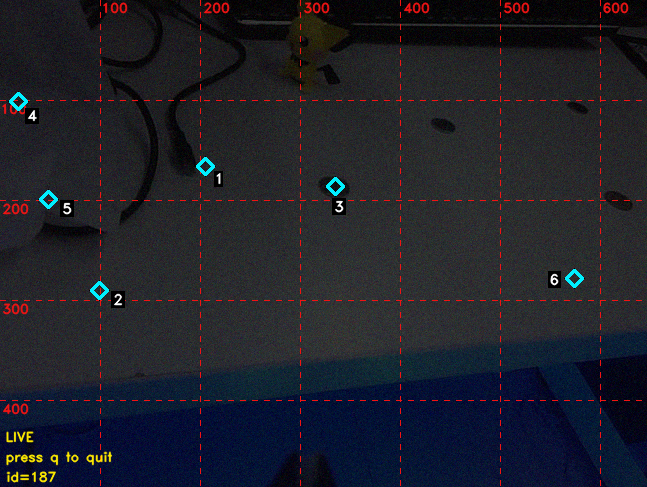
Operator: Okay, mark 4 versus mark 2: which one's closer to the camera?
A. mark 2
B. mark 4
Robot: A
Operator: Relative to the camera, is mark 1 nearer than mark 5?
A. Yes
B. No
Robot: B
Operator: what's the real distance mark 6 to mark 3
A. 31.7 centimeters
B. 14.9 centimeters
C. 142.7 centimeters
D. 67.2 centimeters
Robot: B
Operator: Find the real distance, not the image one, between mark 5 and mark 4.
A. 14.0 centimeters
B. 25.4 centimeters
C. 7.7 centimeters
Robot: C
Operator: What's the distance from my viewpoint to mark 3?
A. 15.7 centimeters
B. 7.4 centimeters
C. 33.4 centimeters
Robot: C
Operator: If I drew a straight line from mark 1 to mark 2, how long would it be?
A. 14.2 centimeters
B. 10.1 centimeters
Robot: B
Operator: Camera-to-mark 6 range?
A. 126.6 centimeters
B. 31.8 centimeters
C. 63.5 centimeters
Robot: B
